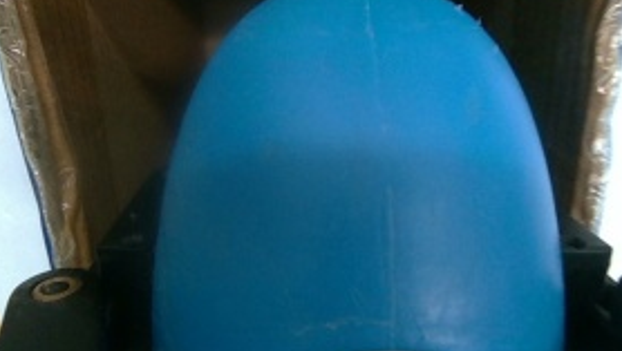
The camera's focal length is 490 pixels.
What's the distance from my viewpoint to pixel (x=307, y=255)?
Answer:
around 6.4 centimetres
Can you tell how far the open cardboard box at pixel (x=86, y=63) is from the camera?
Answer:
around 9.7 centimetres
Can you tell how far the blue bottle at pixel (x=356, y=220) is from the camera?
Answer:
around 6.5 centimetres
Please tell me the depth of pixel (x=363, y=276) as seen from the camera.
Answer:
around 6.3 centimetres
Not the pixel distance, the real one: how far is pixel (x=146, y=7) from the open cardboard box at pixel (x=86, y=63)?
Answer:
around 5.3 centimetres
